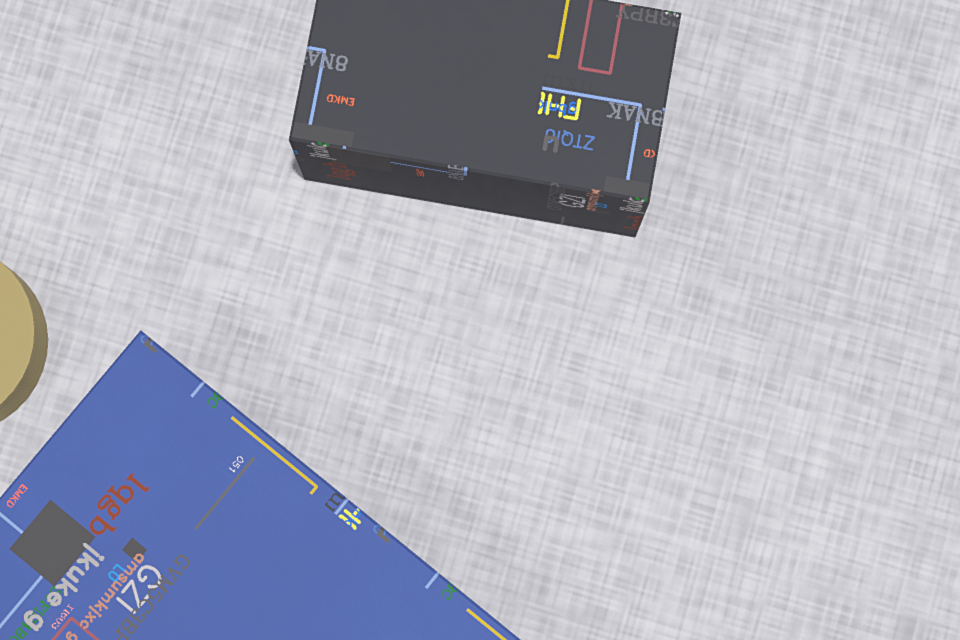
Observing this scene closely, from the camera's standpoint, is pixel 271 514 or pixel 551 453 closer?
pixel 271 514

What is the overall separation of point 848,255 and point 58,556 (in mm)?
247

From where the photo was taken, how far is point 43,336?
1.914 feet

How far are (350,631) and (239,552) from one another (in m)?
0.037

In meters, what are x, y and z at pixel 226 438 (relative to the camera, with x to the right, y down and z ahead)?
(-0.070, 0.033, 0.547)

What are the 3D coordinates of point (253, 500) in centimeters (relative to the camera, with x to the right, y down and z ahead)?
(-6.2, 5.0, 54.4)

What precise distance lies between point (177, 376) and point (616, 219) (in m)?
0.134

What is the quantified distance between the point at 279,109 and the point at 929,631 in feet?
0.813

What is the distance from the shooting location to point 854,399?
58.7 centimetres

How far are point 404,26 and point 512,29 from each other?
30 millimetres

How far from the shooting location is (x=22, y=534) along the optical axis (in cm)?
54.3

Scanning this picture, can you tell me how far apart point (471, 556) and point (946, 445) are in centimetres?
14.4

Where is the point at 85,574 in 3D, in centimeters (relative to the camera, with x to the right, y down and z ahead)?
(-10.8, 7.0, 54.1)

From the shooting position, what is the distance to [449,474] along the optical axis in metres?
0.584

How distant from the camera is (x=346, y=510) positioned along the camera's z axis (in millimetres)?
544

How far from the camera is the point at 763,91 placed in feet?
1.973

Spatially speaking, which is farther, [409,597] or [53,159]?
[53,159]

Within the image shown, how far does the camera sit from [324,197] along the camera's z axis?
1.957ft

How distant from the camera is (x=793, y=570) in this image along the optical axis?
22.83 inches

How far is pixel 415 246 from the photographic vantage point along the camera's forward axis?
594 millimetres

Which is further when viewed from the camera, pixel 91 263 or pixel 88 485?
pixel 91 263
